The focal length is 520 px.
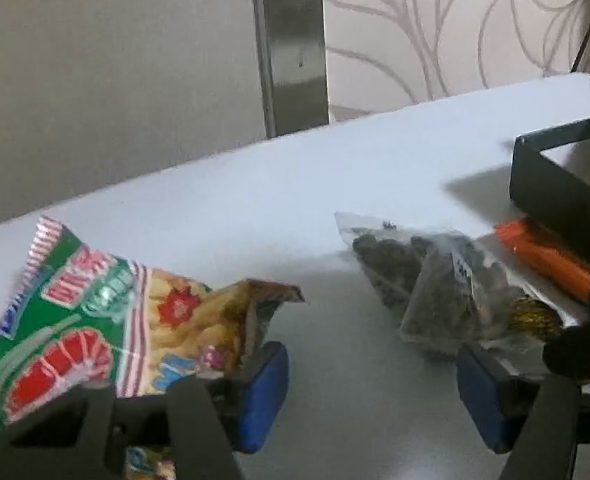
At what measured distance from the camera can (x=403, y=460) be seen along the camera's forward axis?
17.1 cm

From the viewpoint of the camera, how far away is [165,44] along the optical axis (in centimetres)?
39.2

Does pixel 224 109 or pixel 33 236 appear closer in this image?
pixel 33 236

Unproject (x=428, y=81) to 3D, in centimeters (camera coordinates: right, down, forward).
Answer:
(15.0, -18.2, 56.2)

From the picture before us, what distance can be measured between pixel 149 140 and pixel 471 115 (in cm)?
27.1

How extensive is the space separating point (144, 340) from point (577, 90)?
1.516 ft

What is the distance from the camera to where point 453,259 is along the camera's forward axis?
202mm

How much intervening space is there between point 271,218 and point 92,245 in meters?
0.11

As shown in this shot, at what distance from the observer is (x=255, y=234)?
29.3 cm

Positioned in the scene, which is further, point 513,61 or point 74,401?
point 513,61

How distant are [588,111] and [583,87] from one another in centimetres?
6.7

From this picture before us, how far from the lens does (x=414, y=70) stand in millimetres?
549

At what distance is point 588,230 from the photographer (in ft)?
0.76

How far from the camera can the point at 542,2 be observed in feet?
1.82

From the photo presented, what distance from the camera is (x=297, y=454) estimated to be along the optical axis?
0.18 m

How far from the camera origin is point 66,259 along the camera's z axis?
19.0 centimetres

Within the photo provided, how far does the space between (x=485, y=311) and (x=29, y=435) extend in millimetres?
162

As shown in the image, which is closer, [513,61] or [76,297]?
[76,297]

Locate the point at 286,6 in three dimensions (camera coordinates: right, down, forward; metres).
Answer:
(-0.011, -0.192, 0.402)

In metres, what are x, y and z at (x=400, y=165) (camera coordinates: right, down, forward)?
(0.070, -0.049, 0.340)

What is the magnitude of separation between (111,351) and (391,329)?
12.1 cm

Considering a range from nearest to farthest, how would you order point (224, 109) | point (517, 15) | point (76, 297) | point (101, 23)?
point (76, 297) → point (101, 23) → point (224, 109) → point (517, 15)

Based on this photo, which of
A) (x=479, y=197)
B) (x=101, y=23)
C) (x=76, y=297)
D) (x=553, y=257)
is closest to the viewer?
(x=76, y=297)
